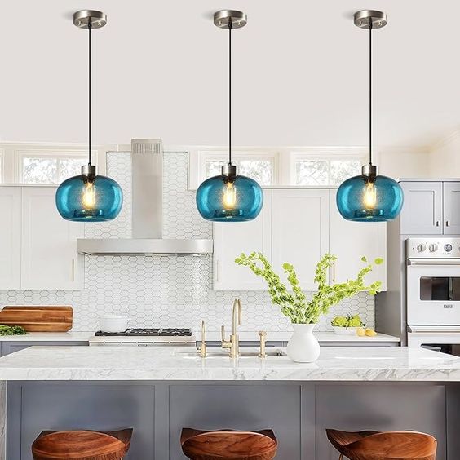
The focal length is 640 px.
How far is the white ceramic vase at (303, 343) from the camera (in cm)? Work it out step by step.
Opposite edges: (303, 323), (303, 363)
True size ≈ 19.0 cm
Apparent size = 363 − 323 = 40 px
Depth = focal length × true size / apparent size = 640 × 19.0 / 40 = 304.0 cm
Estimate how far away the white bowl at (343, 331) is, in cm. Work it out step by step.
Opposite edges: (333, 331), (357, 331)
True size ≈ 20.4 cm
Apparent size = 357 − 333 = 24 px
Depth = focal length × true size / apparent size = 640 × 20.4 / 24 = 544.0 cm
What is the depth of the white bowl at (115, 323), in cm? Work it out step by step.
Opposite edges: (99, 323), (128, 323)
True size ≈ 24.5 cm
Apparent size = 128 − 99 = 29 px
Depth = focal length × true size / apparent size = 640 × 24.5 / 29 = 540.7 cm
